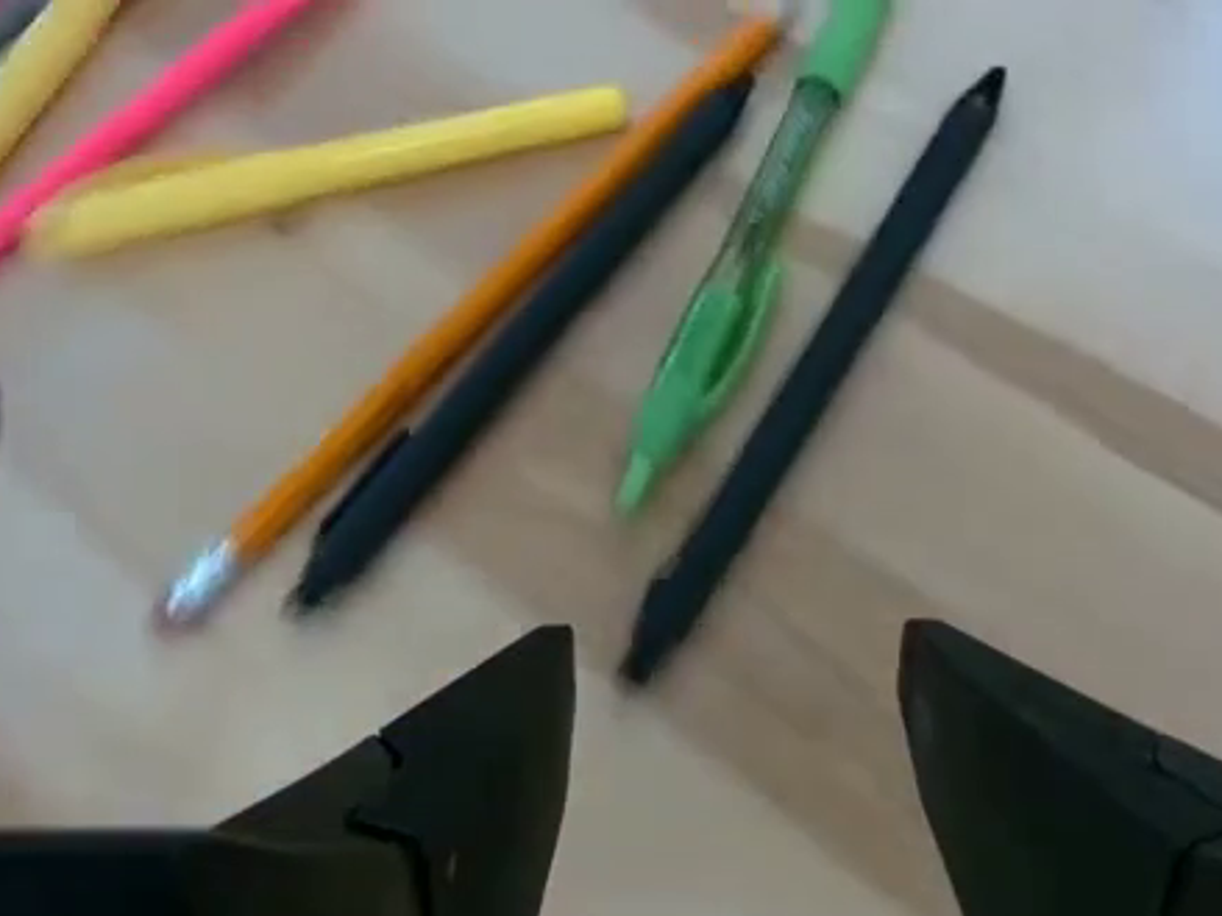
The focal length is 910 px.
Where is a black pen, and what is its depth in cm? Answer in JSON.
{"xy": [683, 588], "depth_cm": 16.7}
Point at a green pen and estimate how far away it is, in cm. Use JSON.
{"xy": [719, 335], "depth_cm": 17.7}
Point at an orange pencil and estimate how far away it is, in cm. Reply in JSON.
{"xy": [237, 552], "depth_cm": 17.8}
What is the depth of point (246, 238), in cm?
20.2
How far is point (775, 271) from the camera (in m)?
0.183
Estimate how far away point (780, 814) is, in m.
0.157
